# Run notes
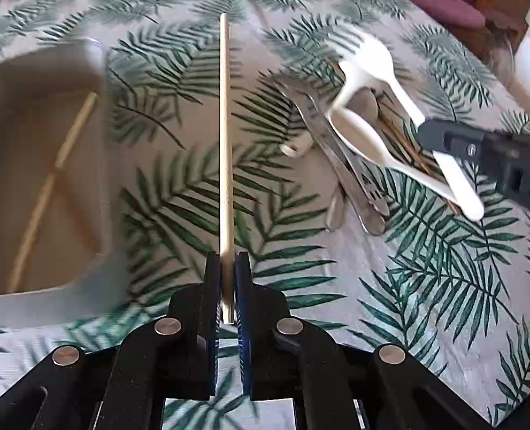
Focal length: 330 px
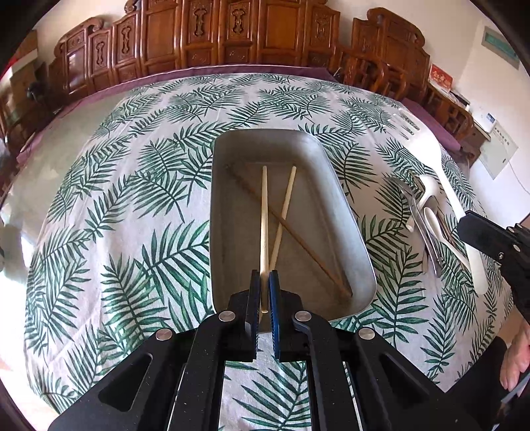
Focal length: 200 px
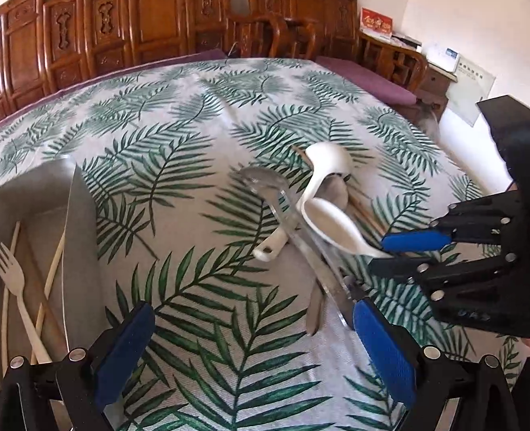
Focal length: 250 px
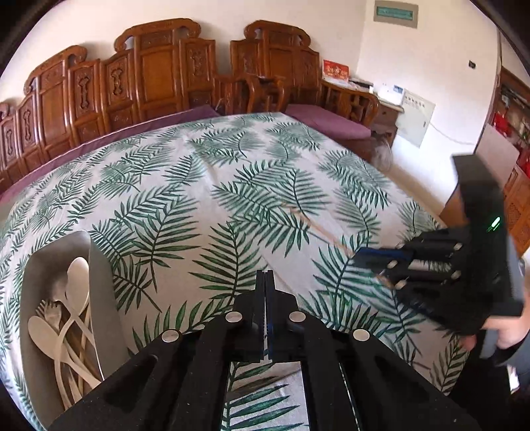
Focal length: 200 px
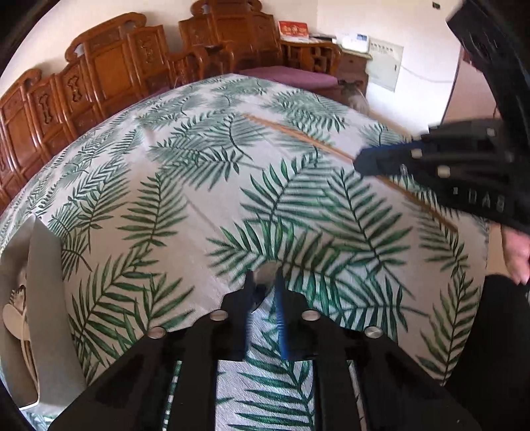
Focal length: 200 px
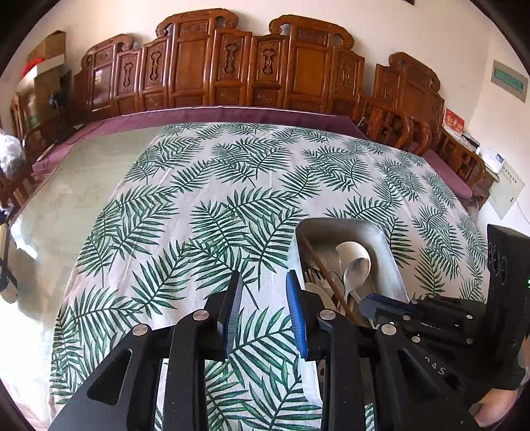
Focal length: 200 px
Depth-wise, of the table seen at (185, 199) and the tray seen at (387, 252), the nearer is the tray.
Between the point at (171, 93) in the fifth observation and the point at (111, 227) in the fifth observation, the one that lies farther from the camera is the point at (171, 93) in the fifth observation.
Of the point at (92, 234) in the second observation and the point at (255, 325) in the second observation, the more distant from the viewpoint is the point at (92, 234) in the second observation.
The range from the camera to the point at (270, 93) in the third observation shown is 39.0 cm.
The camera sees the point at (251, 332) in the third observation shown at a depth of 14.2 cm.
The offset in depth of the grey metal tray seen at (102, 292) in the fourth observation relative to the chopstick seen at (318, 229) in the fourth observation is -12.0 cm.
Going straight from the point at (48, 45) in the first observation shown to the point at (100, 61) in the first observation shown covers 16.0 cm.
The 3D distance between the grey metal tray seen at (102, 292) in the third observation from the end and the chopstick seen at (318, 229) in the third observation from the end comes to 25.8 cm.
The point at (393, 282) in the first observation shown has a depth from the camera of 19.9 cm.
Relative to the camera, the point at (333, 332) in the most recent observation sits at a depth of 7.0 cm.
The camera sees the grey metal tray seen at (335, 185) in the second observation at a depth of 19.0 cm.
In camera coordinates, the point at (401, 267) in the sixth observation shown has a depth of 26.2 cm.
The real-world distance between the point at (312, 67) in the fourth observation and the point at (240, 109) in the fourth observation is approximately 90.9 cm.
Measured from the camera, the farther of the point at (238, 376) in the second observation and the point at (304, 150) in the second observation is the point at (304, 150) in the second observation.
